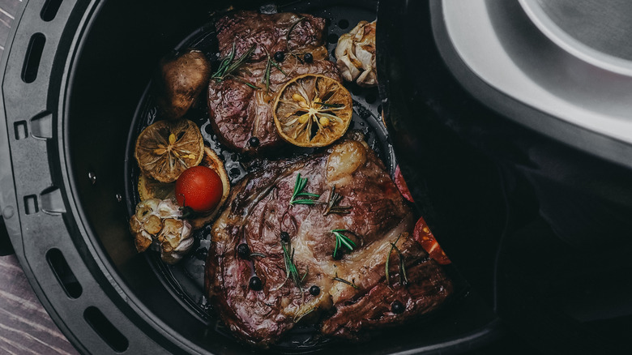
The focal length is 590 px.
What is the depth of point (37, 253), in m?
0.322
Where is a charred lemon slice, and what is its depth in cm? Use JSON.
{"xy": [170, 188], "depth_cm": 41.1}
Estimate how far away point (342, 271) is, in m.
0.378
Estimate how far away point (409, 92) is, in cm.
23.8
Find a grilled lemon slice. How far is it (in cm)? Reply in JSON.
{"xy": [313, 110], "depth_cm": 38.9}
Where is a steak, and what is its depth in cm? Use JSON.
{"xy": [317, 249], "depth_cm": 37.6}
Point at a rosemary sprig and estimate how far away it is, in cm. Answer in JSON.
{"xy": [291, 265], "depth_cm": 36.8}
